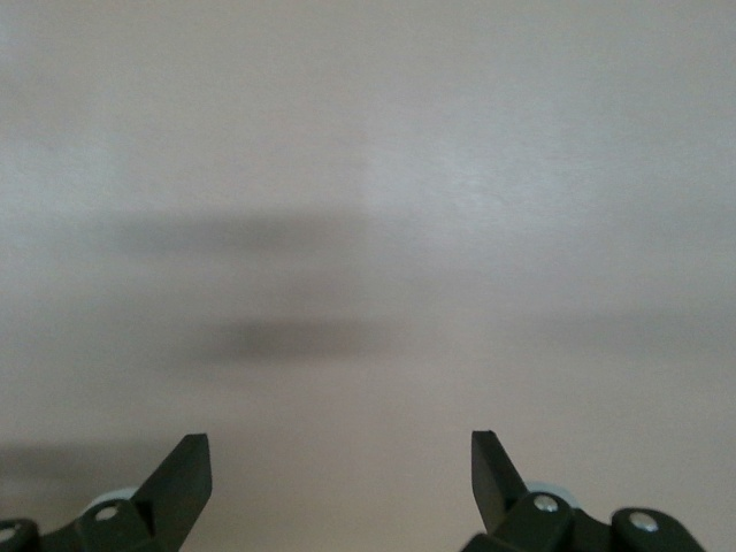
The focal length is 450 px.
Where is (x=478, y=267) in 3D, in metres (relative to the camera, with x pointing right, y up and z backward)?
(0.088, 0.008, -0.362)

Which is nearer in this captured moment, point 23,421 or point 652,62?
point 652,62

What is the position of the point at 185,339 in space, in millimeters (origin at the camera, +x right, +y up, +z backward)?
(-156, -52, -373)

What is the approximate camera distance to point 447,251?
360 mm

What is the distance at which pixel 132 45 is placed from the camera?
337 millimetres

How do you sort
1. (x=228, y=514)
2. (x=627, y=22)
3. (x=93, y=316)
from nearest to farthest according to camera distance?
(x=627, y=22), (x=93, y=316), (x=228, y=514)

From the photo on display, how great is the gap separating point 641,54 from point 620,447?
1.056 feet

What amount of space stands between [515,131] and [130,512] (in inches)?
13.36

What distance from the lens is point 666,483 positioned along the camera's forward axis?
388 millimetres

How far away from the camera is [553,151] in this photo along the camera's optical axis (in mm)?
347

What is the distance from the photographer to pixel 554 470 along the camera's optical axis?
0.387m

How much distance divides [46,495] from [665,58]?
0.628 m

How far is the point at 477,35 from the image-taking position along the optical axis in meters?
0.334

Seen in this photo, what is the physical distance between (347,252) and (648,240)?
0.243 meters

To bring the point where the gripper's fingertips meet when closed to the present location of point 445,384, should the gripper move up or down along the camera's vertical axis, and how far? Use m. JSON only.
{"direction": "down", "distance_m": 0.031}

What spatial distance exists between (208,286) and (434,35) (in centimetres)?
26.5

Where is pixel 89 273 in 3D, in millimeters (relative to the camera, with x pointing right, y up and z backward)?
(-233, 4, -364)

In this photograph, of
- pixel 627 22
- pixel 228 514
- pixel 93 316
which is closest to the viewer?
pixel 627 22

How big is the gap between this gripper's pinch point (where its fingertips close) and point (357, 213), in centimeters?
22.2

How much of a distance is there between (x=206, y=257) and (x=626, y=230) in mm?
340

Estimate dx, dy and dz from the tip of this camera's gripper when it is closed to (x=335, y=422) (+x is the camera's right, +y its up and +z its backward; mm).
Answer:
(-20, -65, -219)

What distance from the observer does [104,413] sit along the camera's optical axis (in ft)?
1.255

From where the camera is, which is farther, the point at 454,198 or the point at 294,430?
the point at 294,430

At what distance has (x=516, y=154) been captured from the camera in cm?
34.8

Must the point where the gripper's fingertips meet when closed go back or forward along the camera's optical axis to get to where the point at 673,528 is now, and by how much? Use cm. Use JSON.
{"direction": "back", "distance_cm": 7.0}

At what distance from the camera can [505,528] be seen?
0.317 feet
